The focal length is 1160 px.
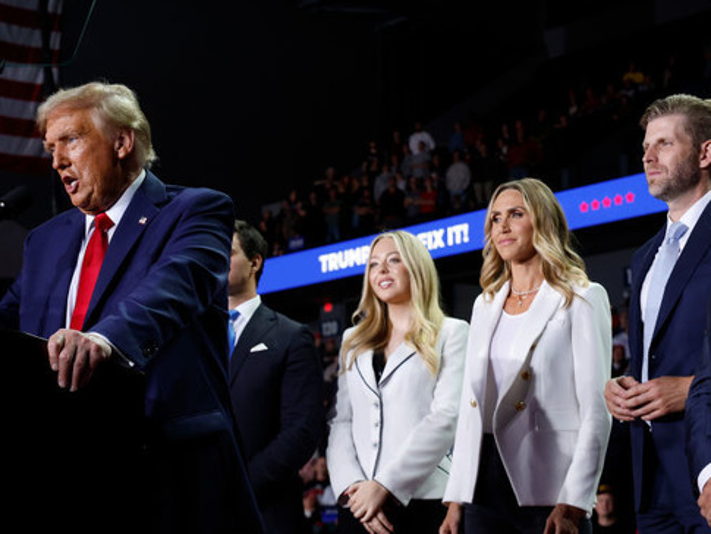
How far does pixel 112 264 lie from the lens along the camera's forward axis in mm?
2379

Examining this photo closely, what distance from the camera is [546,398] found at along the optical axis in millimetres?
3325

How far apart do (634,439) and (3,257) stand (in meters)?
14.7

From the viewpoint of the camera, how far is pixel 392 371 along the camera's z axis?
3.90 m

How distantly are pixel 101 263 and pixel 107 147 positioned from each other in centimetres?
26

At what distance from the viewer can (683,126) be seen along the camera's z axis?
3.17m

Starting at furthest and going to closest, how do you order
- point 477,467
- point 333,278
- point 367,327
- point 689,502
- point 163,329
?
point 333,278 > point 367,327 > point 477,467 > point 689,502 > point 163,329

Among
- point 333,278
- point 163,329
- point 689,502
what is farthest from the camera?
point 333,278

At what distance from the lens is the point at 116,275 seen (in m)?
2.37

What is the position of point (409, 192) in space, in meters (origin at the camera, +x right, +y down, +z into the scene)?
(0.73, -1.00, 15.69)

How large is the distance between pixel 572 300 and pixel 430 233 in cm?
1127

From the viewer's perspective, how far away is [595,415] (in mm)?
3251

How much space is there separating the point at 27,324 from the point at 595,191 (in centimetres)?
1108

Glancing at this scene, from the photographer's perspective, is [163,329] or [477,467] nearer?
[163,329]

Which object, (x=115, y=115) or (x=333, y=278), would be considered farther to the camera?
(x=333, y=278)

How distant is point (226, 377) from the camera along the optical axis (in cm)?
241

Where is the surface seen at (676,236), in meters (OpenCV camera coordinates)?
(0.86, -0.08, 3.12)

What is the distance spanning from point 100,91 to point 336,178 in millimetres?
17090

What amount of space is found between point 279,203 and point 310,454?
51.4 ft

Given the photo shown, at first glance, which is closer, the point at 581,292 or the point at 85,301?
the point at 85,301

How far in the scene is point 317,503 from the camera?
387 inches

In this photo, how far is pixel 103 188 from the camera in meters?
2.48

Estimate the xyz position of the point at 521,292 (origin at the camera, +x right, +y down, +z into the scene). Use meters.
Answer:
(0.50, 0.08, 3.53)
